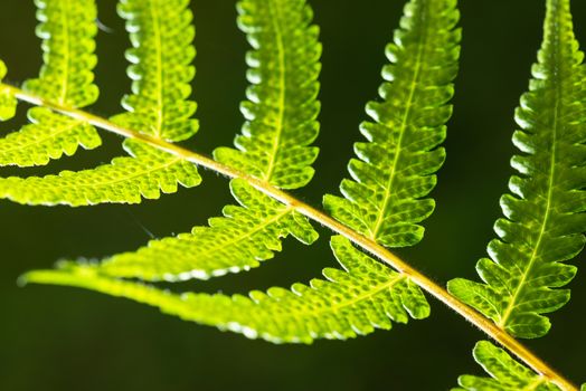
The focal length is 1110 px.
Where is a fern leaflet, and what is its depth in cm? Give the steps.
Position in the image: (277, 307)
Endpoints: (22, 280), (428, 307)
Span in the image = sqrt((428 - 22)**2 + (307 - 280)**2) = 407 px
Real span ~ 6.0 cm
Depth = focal length * real span / span in the image = 1110 * 6.0 / 407 = 16.4 cm
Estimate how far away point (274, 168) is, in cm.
18.1
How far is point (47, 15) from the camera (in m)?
0.179
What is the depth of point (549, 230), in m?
0.171
